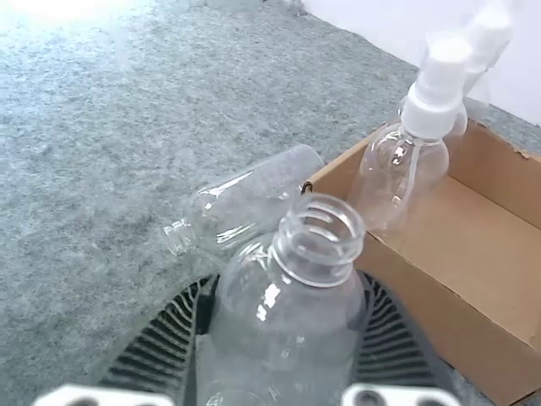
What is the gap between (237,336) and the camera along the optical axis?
110mm

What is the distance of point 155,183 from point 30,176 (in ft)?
0.277

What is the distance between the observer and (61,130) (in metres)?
0.304

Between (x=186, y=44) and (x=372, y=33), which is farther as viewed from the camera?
(x=372, y=33)

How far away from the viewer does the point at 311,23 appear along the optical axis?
0.537m

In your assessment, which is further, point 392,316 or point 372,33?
point 372,33

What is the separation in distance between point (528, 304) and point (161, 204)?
26.2 cm

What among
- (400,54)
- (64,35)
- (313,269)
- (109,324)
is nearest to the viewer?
(313,269)

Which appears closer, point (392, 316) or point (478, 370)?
point (392, 316)

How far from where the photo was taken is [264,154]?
1.066 feet

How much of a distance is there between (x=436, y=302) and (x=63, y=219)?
0.230 metres

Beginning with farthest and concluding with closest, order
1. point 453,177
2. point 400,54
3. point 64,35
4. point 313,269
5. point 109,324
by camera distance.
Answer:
point 400,54 → point 64,35 → point 453,177 → point 109,324 → point 313,269

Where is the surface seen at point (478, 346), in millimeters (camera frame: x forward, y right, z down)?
(205, 108, 76)

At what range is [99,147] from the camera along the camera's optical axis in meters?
0.296

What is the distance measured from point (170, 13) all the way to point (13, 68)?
0.207 m

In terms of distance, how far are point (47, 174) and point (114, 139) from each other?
0.056 meters

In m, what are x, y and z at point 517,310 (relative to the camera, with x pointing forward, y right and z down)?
(0.257, 0.161, 0.072)

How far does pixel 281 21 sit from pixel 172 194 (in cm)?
35.8

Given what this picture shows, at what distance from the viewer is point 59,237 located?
0.768 ft

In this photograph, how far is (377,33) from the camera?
0.513 meters

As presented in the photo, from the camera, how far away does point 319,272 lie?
101 mm

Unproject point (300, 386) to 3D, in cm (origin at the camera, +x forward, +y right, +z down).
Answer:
(11.1, 0.6, 5.3)

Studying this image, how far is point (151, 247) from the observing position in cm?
24.2
